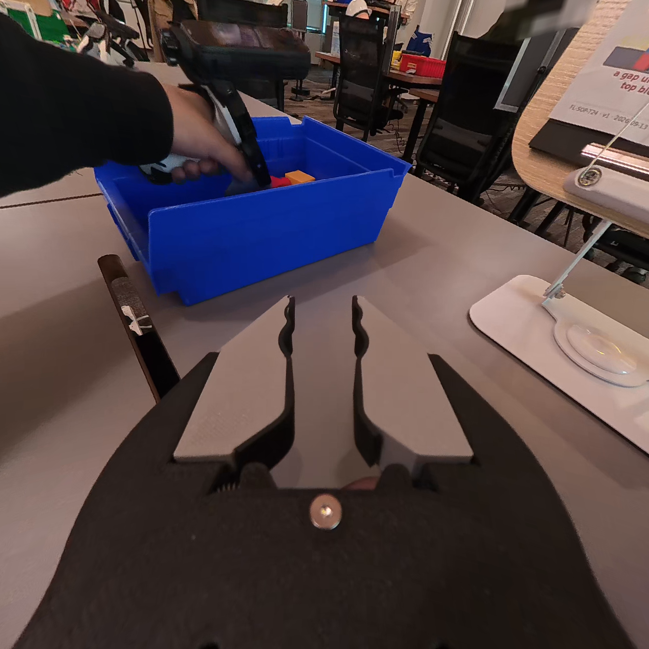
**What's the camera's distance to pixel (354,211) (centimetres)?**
roughly 30.7 centimetres

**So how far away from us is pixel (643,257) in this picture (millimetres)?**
roughly 1344 millimetres

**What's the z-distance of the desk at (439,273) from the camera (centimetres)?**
roughly 35.4 centimetres

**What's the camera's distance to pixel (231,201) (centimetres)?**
roughly 20.5 centimetres

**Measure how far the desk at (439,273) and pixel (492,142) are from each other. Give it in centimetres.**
roughly 175.6 centimetres

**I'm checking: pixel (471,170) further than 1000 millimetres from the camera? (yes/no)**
yes

